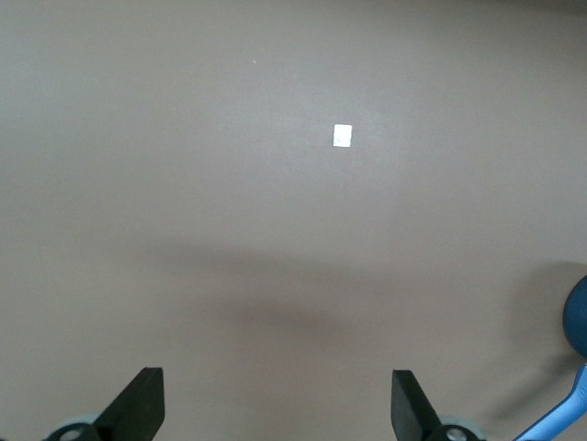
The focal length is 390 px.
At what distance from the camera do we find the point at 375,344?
1.899 feet

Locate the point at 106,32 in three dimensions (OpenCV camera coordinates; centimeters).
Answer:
(-26.1, -26.2, 55.0)

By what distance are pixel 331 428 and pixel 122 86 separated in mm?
598

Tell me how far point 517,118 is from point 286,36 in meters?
0.348

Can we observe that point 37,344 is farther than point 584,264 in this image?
Yes

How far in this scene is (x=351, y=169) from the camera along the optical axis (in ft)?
1.828

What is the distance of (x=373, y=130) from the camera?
0.551m

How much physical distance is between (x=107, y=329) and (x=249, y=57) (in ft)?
1.488

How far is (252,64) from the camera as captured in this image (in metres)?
0.548

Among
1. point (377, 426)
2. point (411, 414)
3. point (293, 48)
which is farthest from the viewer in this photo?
point (377, 426)

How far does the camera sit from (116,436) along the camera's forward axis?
0.114 meters

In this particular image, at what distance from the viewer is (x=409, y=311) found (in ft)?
1.879

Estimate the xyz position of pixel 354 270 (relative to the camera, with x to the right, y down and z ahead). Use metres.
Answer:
(0.091, 0.074, 0.570)

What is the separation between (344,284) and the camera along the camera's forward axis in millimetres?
572

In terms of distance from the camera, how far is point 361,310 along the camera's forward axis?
0.575 metres

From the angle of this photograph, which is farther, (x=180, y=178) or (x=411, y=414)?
(x=180, y=178)

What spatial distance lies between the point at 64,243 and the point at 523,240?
0.681 m

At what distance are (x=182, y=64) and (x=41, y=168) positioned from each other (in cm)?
25.5

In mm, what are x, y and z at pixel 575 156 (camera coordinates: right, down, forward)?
(407, -92, 545)

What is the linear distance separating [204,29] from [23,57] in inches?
10.18

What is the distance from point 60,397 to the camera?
1.974 ft

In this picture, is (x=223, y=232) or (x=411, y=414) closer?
(x=411, y=414)

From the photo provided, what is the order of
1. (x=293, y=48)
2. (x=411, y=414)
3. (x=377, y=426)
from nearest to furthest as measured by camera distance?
(x=411, y=414)
(x=293, y=48)
(x=377, y=426)
